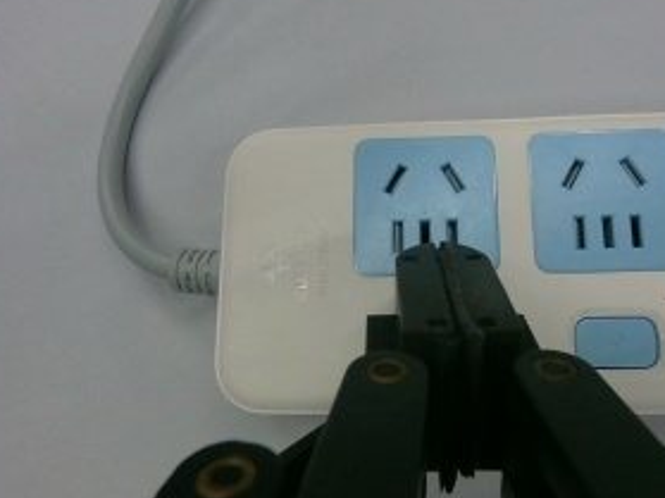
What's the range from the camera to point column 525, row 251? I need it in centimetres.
Approx. 11.4 centimetres.
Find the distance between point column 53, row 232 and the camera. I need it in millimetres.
Approx. 173 millimetres.
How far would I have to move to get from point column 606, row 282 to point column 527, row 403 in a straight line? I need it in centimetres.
Approx. 6.0 centimetres.
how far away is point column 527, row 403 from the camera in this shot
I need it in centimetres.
Approx. 6.3 centimetres.
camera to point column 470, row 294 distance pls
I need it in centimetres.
Approx. 8.2 centimetres.
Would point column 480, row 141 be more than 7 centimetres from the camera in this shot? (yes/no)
Yes.
